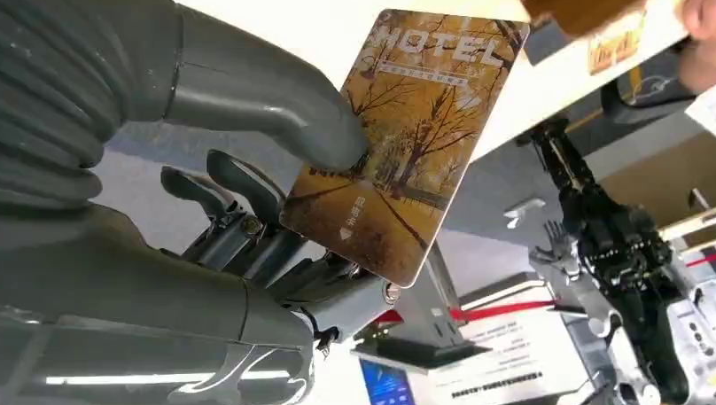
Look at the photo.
Can you estimate how far point (657, 175) is from point (483, 368)? Use m. Answer: 5.48
Point (658, 320) vs point (483, 368): is the first one farther from the camera? True or false? Answer: false
Find how much deeper point (590, 189) is than point (686, 383) in this image. Use m. Answer: 0.50
Which has the lower depth value, point (665, 122) or point (557, 56)? Answer: point (557, 56)
Estimate the camera's range to point (657, 175). Use m. Answer: 2.47
